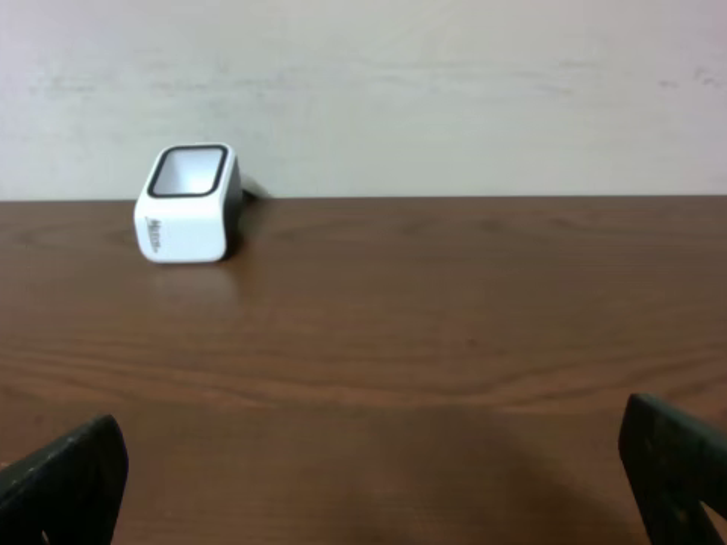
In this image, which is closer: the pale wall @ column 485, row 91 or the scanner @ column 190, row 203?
the scanner
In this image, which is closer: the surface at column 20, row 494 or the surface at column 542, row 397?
the surface at column 20, row 494
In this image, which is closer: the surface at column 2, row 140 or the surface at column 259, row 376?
the surface at column 259, row 376
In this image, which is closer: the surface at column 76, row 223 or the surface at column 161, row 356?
the surface at column 161, row 356
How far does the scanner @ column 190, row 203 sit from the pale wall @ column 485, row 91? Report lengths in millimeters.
339mm
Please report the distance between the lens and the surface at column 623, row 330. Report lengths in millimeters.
380mm
